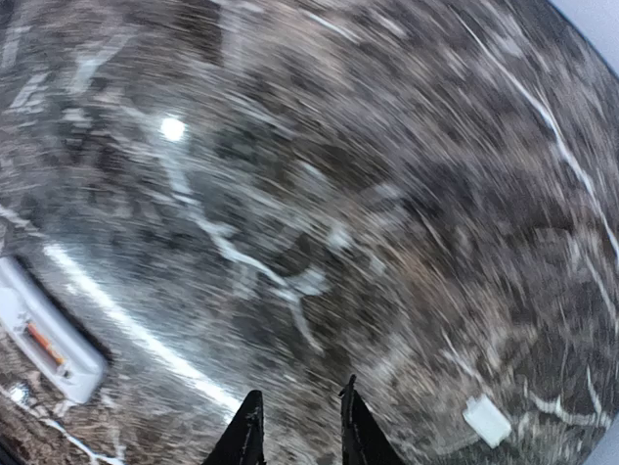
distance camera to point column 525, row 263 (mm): 222
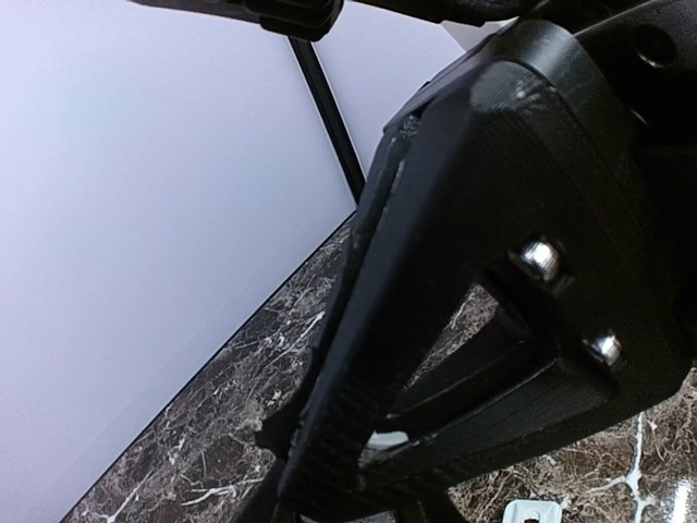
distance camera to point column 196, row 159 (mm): 578
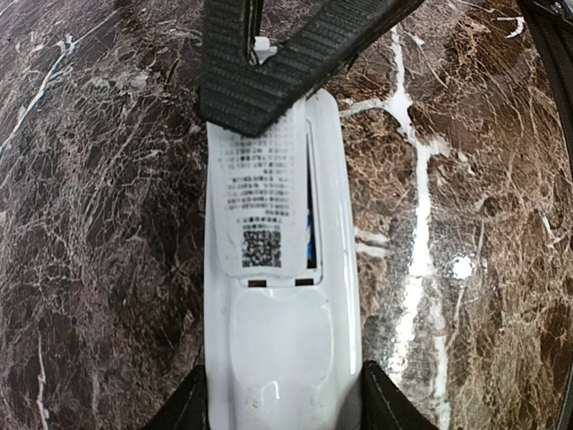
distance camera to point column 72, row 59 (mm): 156
